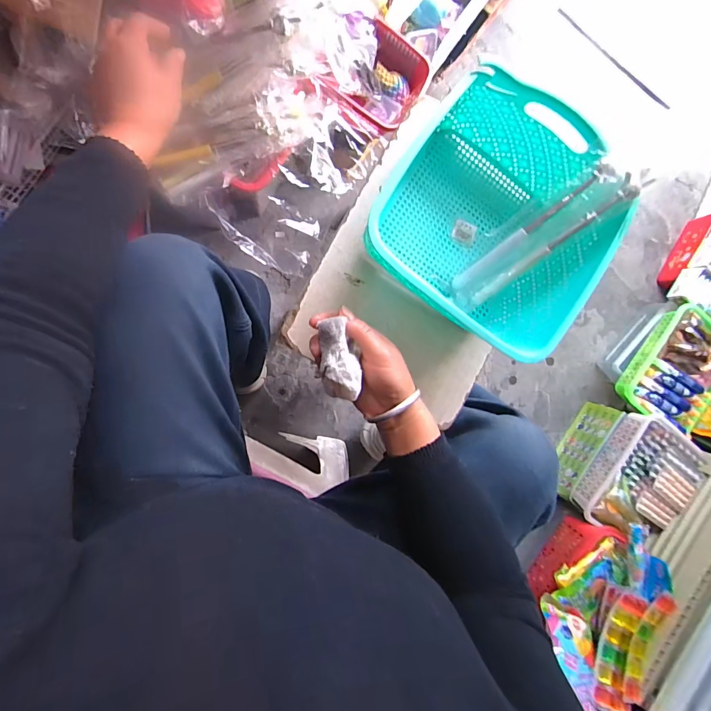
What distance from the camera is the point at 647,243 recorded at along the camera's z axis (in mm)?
987

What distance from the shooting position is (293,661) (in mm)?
380

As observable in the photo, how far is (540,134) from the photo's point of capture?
382 millimetres

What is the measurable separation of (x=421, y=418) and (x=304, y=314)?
6.58 inches

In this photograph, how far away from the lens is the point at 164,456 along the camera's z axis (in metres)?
0.41

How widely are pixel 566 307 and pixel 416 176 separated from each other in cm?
21.3

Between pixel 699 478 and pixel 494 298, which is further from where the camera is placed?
pixel 699 478

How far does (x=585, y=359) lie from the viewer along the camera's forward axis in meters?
0.99

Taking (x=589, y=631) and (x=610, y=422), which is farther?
(x=610, y=422)

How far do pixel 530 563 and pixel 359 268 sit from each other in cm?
81.7

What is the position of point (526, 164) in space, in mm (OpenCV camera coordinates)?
(194, -221, 425)

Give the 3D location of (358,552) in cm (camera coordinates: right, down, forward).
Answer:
(0.1, 19.8, 41.4)

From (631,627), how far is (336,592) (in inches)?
27.92

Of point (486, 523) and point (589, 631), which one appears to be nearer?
point (486, 523)

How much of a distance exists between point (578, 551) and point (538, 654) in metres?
0.62

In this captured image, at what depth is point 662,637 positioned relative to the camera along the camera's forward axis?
30.70 inches

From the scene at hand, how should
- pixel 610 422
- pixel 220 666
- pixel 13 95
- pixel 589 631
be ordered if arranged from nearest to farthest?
1. pixel 220 666
2. pixel 13 95
3. pixel 589 631
4. pixel 610 422

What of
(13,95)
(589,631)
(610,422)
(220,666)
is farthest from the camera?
(610,422)

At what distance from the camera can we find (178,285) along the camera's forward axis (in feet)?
1.27

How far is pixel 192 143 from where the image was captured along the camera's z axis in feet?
1.54

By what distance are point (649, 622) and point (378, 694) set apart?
715mm

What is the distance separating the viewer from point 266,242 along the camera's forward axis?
2.712ft

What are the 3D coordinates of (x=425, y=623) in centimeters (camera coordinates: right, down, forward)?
(6.2, 23.8, 37.1)
